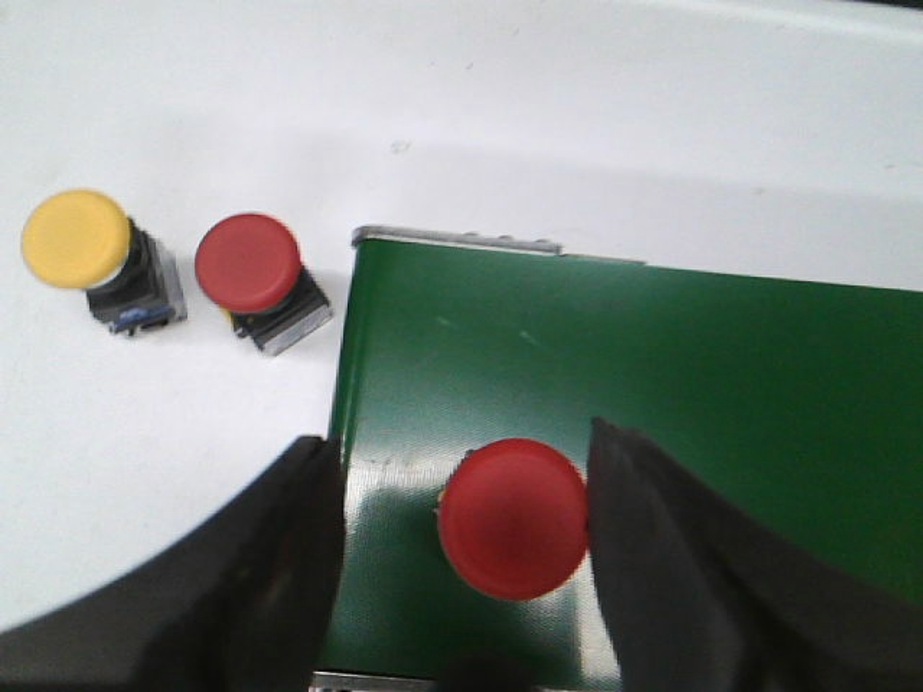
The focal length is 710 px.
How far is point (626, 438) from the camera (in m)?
0.113
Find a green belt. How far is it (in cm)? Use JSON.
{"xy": [721, 391], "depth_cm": 26.0}
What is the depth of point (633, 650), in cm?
9.5
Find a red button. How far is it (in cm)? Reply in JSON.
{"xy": [515, 521], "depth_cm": 14.0}
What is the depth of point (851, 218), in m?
0.355
